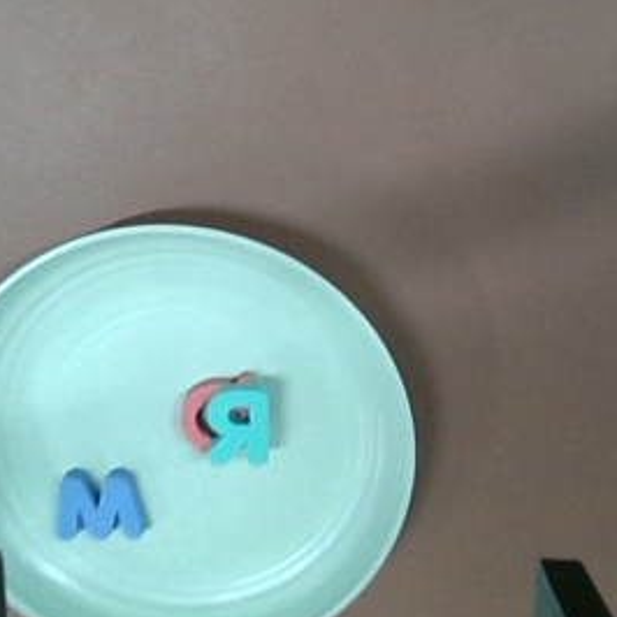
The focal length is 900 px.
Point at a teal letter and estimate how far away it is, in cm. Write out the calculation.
Location: (237, 416)
Endpoints: (237, 386), (237, 453)
Apparent size = 453 − 386 = 67 px
Actual size ≈ 2.9 cm
Distance = focal length × actual size ÷ apparent size = 900 × 2.9 ÷ 67 = 39.0 cm
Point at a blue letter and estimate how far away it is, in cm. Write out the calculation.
Location: (93, 509)
Endpoints: (59, 504), (142, 504)
Apparent size = 142 − 59 = 83 px
Actual size ≈ 3.6 cm
Distance = focal length × actual size ÷ apparent size = 900 × 3.6 ÷ 83 = 39.0 cm
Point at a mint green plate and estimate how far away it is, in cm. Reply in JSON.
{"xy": [68, 372], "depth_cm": 38.2}
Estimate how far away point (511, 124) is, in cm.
36.3
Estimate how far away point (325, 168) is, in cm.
36.7
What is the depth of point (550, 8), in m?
0.352
